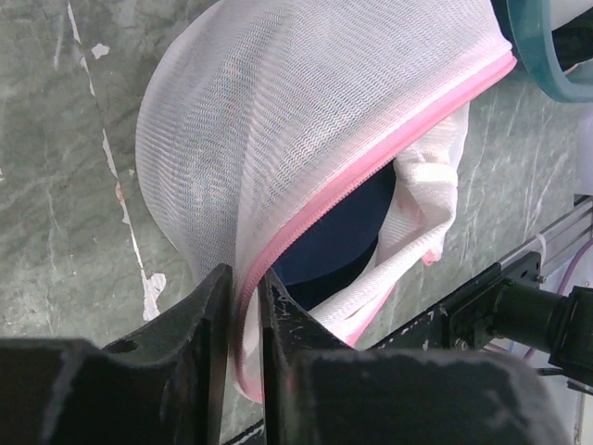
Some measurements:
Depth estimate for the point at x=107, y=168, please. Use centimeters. Around 19.6cm.
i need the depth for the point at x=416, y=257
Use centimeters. Looks like 20.8cm.
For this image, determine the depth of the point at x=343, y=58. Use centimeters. The point at x=343, y=58 sits about 13.8cm away.
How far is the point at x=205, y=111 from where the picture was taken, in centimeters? 15.8cm.
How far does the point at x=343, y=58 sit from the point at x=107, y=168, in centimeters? approx 13.0cm
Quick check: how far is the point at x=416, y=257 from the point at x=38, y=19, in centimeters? Roughly 21.0cm in a straight line.
